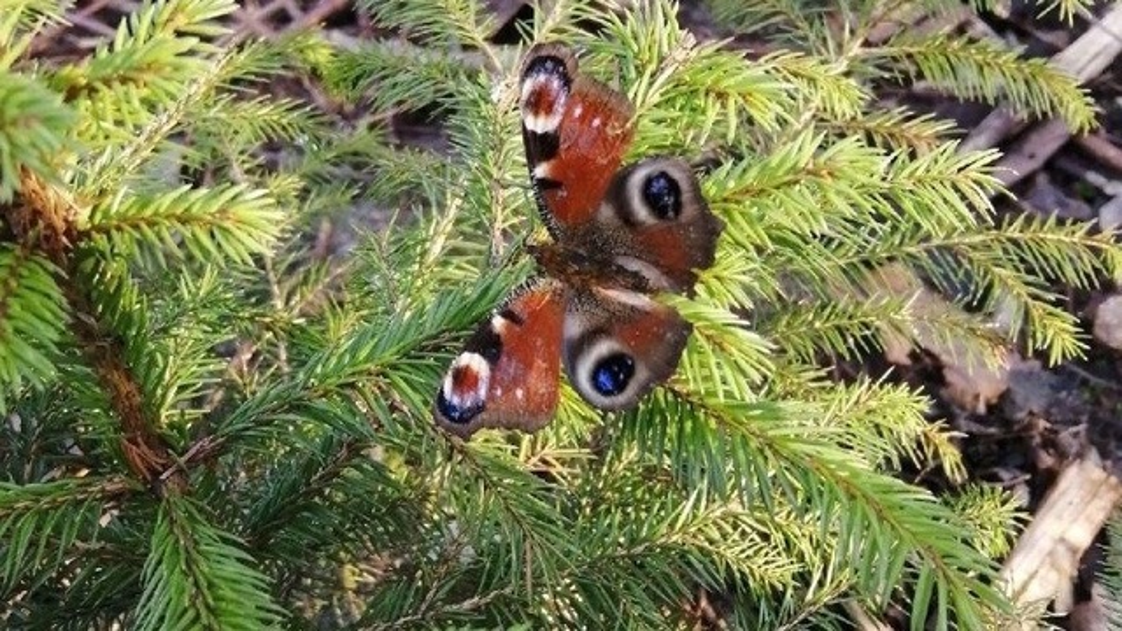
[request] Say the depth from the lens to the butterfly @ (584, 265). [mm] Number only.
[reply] 233
